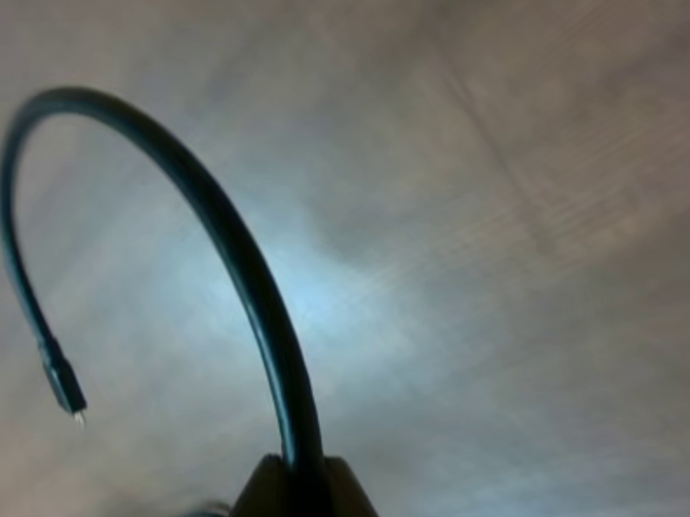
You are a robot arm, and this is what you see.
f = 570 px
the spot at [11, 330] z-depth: 16.5 inches
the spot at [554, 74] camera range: 8.1 inches
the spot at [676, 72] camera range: 7.4 inches
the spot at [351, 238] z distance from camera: 10.2 inches
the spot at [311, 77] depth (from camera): 9.9 inches
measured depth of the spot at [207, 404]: 13.0 inches
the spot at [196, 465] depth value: 13.6 inches
